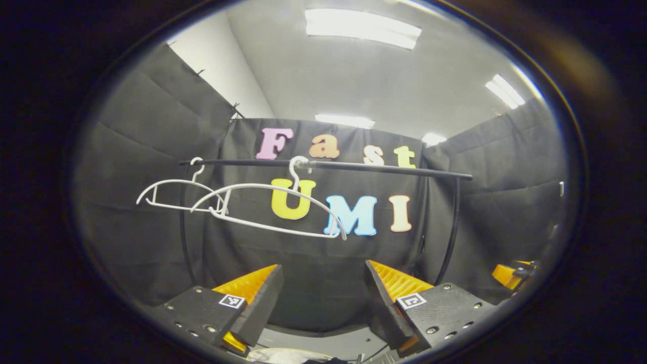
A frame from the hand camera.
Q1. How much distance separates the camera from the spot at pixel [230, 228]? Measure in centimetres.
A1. 98.0 centimetres

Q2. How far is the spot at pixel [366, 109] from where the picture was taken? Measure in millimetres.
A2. 2345 millimetres

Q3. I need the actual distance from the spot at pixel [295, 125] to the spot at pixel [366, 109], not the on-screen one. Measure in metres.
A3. 1.627 metres

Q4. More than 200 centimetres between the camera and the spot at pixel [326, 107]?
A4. Yes

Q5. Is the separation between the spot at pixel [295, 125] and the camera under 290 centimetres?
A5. Yes

